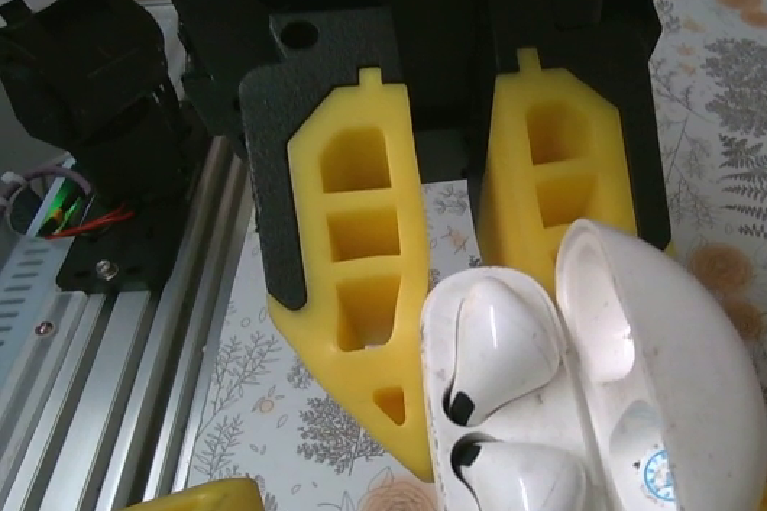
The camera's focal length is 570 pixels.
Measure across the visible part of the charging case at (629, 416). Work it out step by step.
Actual size ≈ 4.0 cm
Edges: (429, 442), (761, 399)
Size in the image = √((761 - 429)² + (442 - 399)²) = 335 px
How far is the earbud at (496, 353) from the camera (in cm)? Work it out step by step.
Actual size ≈ 1.4 cm
Edges: (456, 348), (559, 363)
Size in the image = √((559 - 456)² + (363 - 348)²) = 104 px
Distance = focal length · actual size / size in the image = 570 · 1.4 / 104 = 7.7 cm
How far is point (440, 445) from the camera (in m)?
0.074
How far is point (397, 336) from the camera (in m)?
0.087
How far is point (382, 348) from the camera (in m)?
0.086
